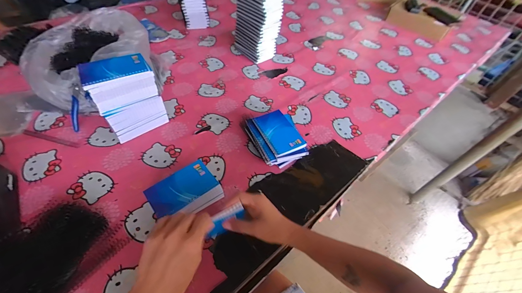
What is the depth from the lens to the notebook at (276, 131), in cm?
57.7
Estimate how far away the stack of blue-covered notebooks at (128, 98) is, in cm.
57.8
